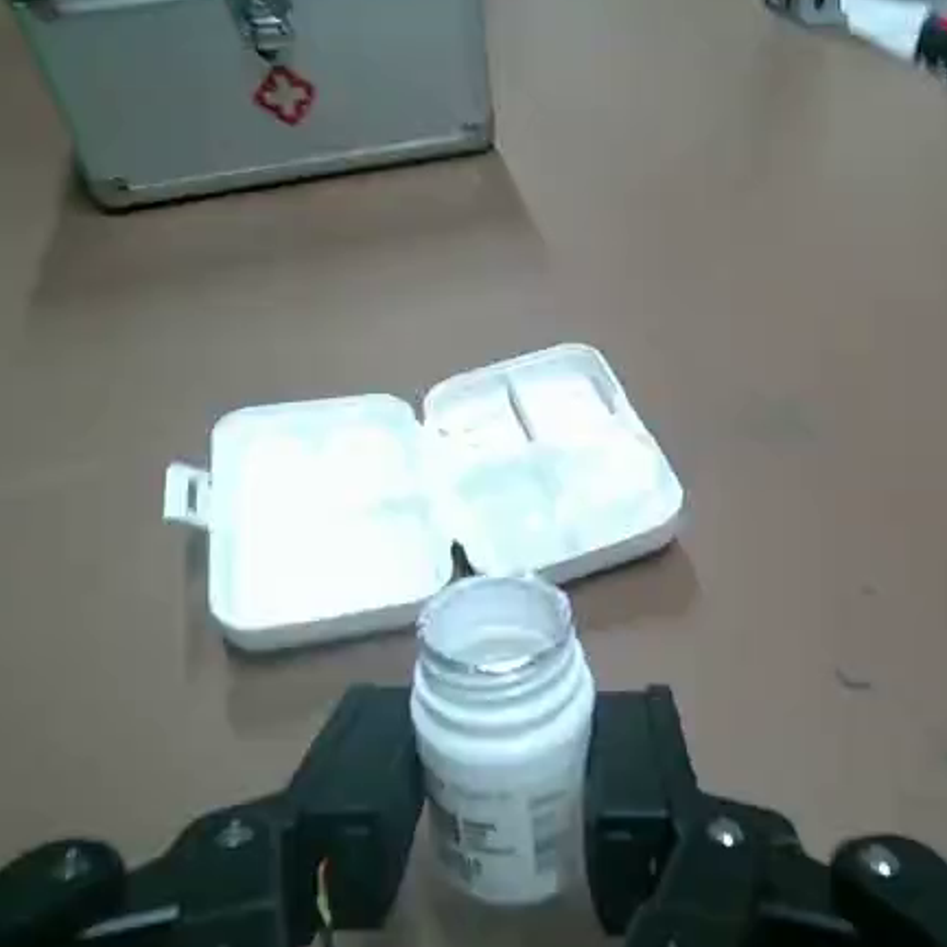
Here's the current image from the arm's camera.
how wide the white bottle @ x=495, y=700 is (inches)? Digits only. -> 1.0
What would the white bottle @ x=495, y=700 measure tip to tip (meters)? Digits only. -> 0.055
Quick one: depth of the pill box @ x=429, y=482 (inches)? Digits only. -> 12.0
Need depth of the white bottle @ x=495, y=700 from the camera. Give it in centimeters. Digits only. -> 12.4
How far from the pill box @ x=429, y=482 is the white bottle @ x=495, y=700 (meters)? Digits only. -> 0.186
